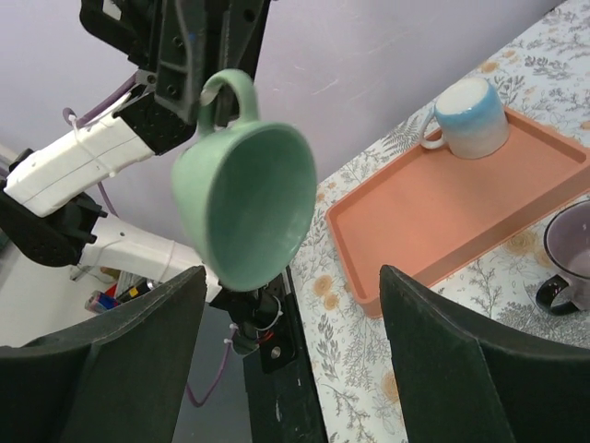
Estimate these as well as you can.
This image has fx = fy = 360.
The Euclidean distance from the gripper fingertips to the mug @ 244,185 is 8 cm.
